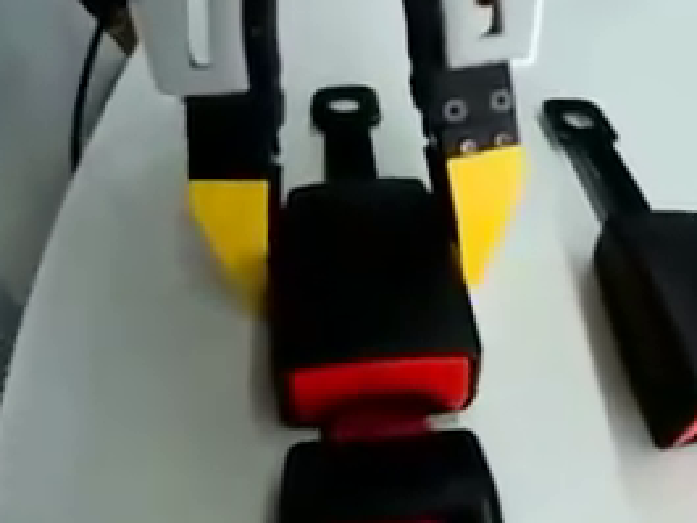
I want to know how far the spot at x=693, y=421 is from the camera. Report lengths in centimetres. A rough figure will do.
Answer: 12 centimetres
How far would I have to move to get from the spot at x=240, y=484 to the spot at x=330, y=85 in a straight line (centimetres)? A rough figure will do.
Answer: 18 centimetres
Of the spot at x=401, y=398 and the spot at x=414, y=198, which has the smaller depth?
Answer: the spot at x=401, y=398
